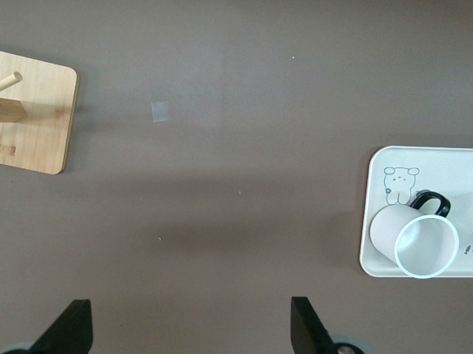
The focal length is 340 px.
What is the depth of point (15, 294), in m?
0.537
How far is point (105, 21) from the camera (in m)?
0.484
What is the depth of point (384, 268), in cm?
56.4
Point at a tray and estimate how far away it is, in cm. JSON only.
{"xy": [401, 170], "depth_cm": 54.3}
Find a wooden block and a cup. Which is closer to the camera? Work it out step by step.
Wooden block: at (32, 143), depth ≈ 49.5 cm
Cup: at (418, 240), depth ≈ 55.6 cm
Depths: 49.5 < 55.6
Closer to the camera: wooden block
